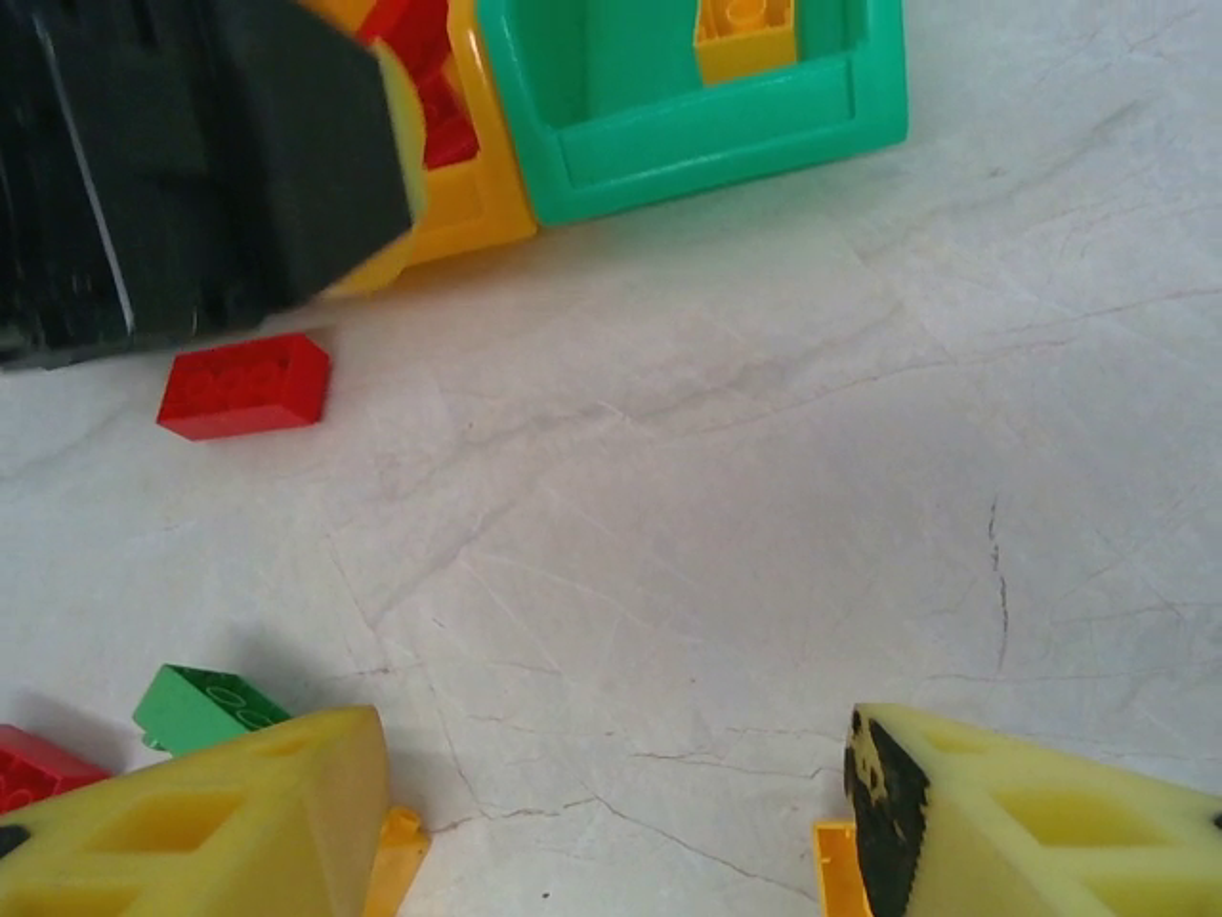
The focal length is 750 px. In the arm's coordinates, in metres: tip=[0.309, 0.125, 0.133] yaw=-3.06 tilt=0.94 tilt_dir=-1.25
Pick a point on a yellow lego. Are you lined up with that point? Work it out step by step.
Yellow lego: at (745, 37)
Spot straight below the gripper: (758, 779)
Offset right in the image ~ 0.024 m
Offset up in the image ~ 0.213 m
Image right, in the arm's axes = (cos(yaw), sin(yaw)) = (cos(-3.06), sin(-3.06)) = (-0.997, -0.082)
Image up, in the arm's axes = (-sin(yaw), cos(yaw)) = (0.082, -0.997)
Move = offset right * image right + offset up * image up = 0.024 * (-0.997, -0.082) + 0.213 * (0.082, -0.997) = (-0.006, -0.214) m
Goal = tip + move = (0.309, 0.125) + (-0.006, -0.214) = (0.303, -0.089) m
Length of the move = sqrt((-0.006)**2 + (-0.214)**2) = 0.214 m
Lined up (within 0.02 m)? 0.214 >= 0.02, so no
